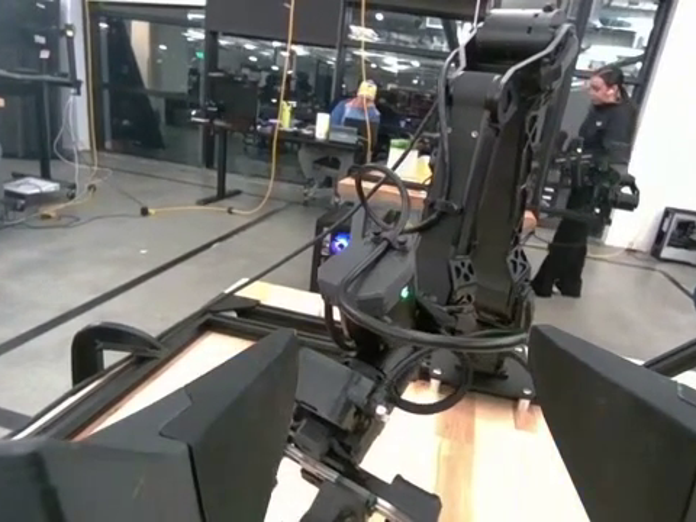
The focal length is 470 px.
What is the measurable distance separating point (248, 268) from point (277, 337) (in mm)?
3233

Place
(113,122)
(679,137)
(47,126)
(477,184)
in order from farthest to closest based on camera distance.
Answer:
(113,122) > (679,137) > (47,126) > (477,184)

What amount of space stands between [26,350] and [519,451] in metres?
2.251

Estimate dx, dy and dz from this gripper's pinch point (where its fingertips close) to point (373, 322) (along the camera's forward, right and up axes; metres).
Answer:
(0.189, 0.001, -0.019)

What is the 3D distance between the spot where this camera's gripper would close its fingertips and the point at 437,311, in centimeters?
27.3

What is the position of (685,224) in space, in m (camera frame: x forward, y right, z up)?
(4.613, 3.446, 0.378)

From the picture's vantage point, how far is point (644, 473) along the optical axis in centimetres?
6.5

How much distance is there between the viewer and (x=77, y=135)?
4.957m

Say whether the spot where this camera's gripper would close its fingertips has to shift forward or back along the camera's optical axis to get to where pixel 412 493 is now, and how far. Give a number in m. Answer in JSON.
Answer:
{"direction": "forward", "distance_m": 0.174}

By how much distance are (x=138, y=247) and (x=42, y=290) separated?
0.834 metres

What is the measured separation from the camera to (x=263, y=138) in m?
4.888

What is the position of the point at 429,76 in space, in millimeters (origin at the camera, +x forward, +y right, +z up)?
(4329, 764, 1712)

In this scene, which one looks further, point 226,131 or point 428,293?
point 226,131

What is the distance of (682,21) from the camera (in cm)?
427.8

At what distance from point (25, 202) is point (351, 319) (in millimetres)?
4363

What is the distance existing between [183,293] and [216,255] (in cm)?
66.0

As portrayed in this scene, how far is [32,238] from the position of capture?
3.334 meters

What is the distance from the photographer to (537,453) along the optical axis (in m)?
0.485

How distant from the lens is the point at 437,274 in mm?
389

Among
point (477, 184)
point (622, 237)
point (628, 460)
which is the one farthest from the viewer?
point (622, 237)

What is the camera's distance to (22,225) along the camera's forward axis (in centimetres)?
355.8

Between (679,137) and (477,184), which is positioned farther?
(679,137)

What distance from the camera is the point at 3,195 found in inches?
144.48

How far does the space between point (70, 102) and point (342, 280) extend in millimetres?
5242

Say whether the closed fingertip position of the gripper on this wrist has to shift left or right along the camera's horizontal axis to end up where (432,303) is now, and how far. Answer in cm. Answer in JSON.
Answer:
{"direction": "right", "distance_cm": 5.5}

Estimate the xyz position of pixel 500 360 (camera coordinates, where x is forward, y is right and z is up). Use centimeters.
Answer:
(59.2, 19.7, -12.7)

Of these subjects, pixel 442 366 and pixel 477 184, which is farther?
pixel 442 366
